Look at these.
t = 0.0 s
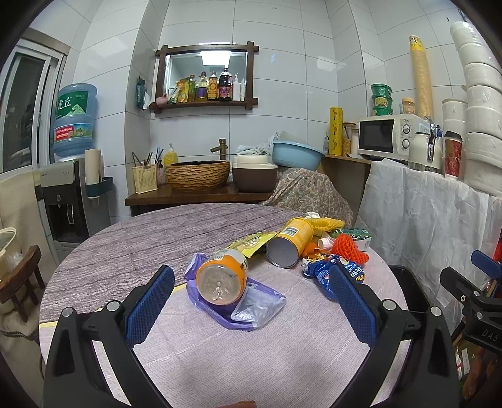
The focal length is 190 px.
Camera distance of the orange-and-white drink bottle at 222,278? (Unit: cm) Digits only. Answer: 20.6
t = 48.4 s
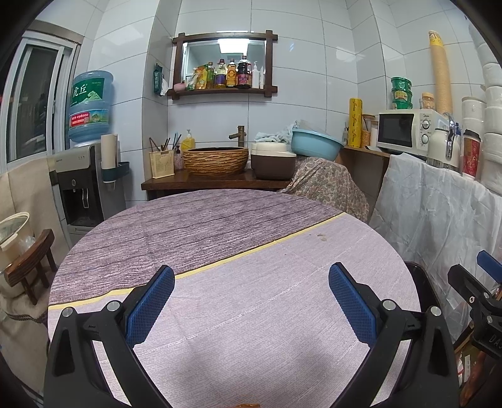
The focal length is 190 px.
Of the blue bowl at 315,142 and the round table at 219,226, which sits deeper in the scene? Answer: blue bowl
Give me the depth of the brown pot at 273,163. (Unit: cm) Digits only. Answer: 90.2
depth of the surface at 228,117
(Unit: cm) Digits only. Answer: 124.4
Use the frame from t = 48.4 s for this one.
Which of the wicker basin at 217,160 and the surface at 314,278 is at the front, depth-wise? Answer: surface at 314,278
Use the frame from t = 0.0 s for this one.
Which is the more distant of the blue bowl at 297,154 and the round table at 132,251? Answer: blue bowl
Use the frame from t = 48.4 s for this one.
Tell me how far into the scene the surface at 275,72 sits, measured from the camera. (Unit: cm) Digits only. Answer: 113.0
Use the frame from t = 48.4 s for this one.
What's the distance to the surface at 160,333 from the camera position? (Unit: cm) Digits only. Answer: 18.2
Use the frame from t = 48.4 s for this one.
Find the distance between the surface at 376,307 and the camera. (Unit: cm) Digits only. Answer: 6.2
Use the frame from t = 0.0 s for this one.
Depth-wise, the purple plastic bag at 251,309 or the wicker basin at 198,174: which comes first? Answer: purple plastic bag
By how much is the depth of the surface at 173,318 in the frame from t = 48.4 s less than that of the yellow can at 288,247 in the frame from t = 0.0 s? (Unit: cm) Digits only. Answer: 13.5
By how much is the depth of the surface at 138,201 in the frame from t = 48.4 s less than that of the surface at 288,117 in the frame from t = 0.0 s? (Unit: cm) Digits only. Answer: 30.7
